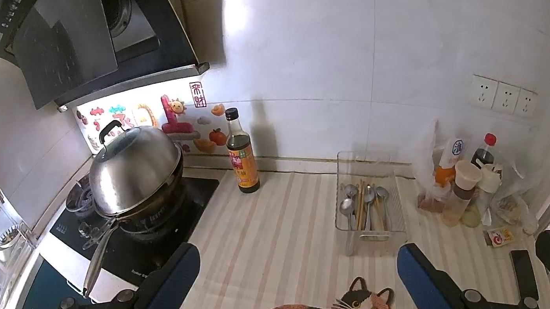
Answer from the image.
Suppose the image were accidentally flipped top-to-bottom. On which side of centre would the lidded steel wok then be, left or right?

left

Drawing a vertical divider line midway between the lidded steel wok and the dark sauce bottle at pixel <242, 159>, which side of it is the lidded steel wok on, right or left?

left

